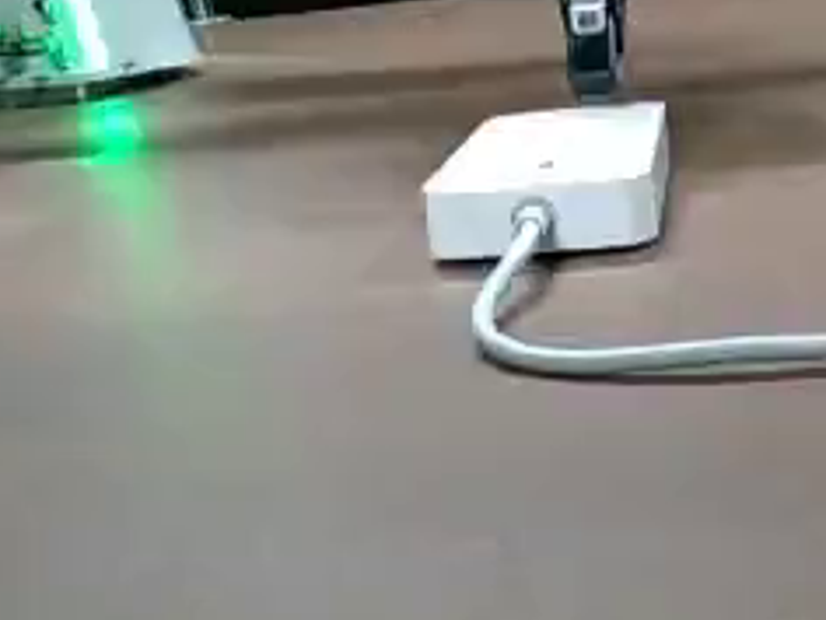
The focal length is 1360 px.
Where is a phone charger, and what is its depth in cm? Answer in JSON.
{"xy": [596, 159], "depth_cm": 52.4}
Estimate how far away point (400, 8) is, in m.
1.663
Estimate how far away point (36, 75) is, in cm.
112.9
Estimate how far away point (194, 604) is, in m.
0.283
